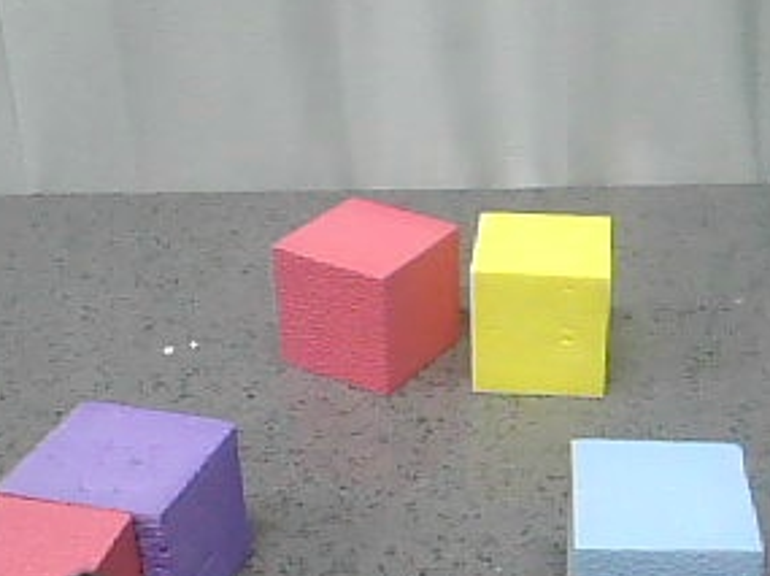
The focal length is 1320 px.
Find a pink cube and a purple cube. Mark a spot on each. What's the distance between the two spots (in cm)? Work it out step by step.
Pink cube: pixel (366, 279), depth: about 56.2 cm
Purple cube: pixel (166, 469), depth: about 44.2 cm
Difference in the image plane: about 8.9 cm
Depth difference = 56.2 - 44.2 = 12.0 cm
Distance = sqrt(difference in the image plane^2 + depth difference^2) = sqrt(8.9^2 + 12.0^2) = 14.9 cm
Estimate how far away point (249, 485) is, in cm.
53.2
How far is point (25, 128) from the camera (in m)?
0.747
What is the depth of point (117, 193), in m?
0.770
